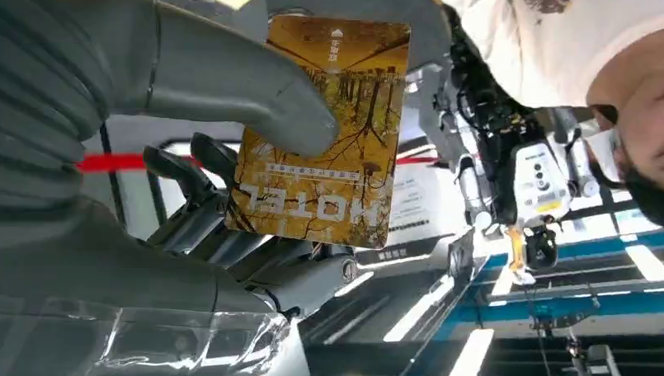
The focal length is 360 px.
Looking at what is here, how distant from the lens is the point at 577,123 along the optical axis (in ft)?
6.078

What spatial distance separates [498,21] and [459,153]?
1263 millimetres

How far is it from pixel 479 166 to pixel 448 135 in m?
0.227

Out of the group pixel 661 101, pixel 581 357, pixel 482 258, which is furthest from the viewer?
pixel 482 258

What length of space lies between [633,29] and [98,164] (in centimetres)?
120.7

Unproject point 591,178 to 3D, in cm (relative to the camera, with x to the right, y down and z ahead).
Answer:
(132.9, -4.9, 182.3)

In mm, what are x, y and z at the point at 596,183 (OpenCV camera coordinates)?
(1350, -23, 1818)

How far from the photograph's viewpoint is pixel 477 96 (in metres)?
1.876

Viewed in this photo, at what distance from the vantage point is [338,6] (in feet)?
6.686

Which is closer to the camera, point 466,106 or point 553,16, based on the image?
point 553,16

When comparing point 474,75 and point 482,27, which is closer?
point 482,27

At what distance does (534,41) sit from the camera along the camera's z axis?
64.0cm

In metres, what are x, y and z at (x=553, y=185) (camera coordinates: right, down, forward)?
(1.071, -0.010, 1.723)

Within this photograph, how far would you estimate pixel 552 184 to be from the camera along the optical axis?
172.4 centimetres

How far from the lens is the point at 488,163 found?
1883 mm

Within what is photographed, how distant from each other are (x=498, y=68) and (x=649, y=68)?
0.221m

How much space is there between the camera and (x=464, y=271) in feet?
16.791

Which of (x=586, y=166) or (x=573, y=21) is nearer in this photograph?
(x=573, y=21)

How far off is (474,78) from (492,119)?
9.90 inches

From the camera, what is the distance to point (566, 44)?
622 millimetres

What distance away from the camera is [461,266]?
16.808 feet

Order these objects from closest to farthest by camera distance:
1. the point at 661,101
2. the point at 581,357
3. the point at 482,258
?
the point at 661,101 < the point at 581,357 < the point at 482,258

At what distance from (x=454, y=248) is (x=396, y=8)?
3.692 m
